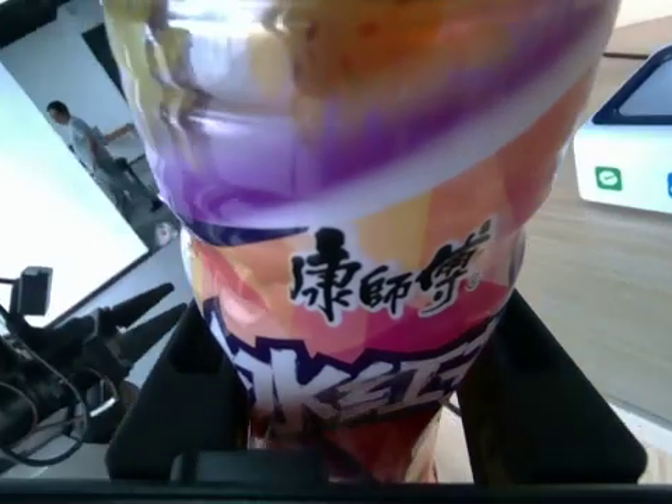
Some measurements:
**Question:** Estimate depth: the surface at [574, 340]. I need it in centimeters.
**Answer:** Around 27cm.

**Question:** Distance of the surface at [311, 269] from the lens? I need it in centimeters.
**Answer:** That's 6cm.

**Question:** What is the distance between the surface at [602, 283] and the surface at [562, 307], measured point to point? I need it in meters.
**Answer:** approx 0.03m

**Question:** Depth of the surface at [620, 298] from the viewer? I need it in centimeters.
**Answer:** Roughly 28cm.

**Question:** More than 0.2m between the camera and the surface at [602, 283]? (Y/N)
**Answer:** Y

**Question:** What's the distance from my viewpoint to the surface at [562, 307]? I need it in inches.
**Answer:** 12in or so.

